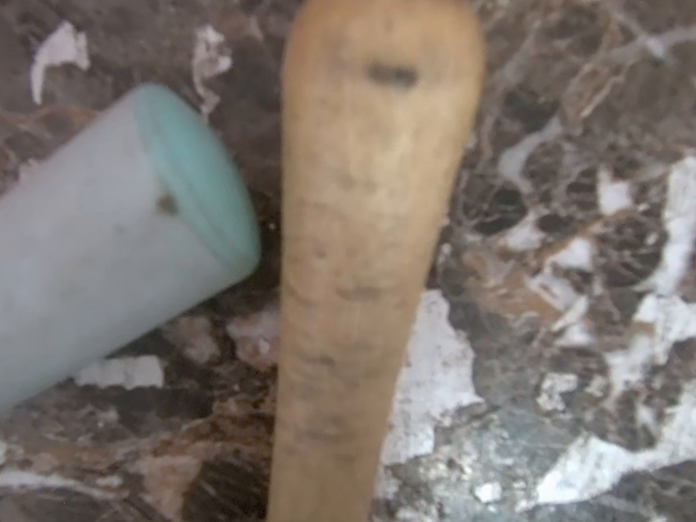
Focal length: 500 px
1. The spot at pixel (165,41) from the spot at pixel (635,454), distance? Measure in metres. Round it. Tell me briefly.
0.11 m
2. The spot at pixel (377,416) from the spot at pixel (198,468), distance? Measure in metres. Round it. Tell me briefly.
0.04 m
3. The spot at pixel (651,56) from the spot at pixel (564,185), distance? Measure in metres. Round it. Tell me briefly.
0.02 m
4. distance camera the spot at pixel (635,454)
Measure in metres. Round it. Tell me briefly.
Estimated at 0.10 m.
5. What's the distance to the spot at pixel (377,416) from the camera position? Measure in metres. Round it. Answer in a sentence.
I'd estimate 0.07 m.
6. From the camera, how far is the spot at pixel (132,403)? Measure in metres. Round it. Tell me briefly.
About 0.09 m.
